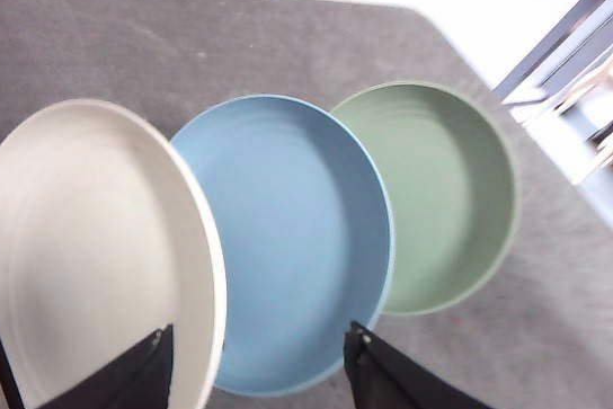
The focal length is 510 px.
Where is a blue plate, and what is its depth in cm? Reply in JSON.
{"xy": [293, 188], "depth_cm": 35.4}
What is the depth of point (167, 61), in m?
0.577
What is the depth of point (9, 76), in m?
0.471
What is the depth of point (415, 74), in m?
0.819
